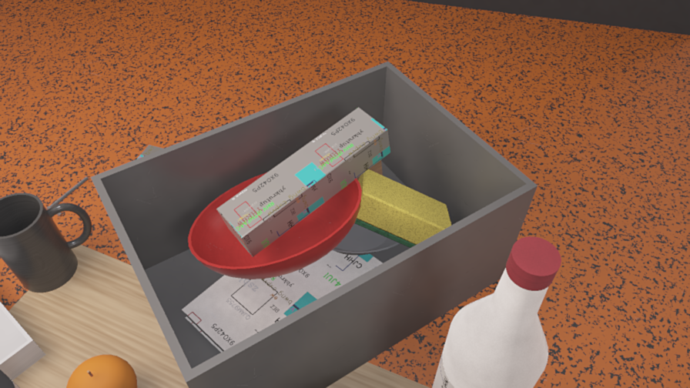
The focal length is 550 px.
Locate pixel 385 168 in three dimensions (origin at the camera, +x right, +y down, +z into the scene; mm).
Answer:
(60, -37, 809)

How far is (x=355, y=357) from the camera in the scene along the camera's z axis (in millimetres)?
582

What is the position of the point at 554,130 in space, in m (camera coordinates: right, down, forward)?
(0.335, -0.101, 0.873)

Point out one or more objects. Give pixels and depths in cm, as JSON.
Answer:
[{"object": "bottle", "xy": [503, 326], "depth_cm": 37.9}, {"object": "box", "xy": [305, 181], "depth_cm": 56.4}, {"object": "mug", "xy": [38, 242], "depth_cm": 61.8}, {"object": "hex key", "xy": [68, 194], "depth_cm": 77.7}]

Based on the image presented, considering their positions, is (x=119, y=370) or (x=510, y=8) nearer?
(x=119, y=370)

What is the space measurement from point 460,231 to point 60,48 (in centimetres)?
87.6

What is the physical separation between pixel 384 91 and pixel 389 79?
0.078 feet

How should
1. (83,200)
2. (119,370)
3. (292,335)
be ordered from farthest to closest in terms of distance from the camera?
(83,200) → (119,370) → (292,335)

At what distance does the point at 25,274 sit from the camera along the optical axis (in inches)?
25.20

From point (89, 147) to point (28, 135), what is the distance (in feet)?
0.361

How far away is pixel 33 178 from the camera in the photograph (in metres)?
0.803

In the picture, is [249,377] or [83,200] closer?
[249,377]

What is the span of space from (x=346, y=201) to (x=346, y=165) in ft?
0.179

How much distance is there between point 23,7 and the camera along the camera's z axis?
1128mm

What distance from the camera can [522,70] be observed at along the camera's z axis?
3.219 ft

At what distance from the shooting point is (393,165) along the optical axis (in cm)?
79.3

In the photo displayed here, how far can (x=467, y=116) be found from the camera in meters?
0.896

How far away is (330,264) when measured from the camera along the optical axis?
67.1 centimetres
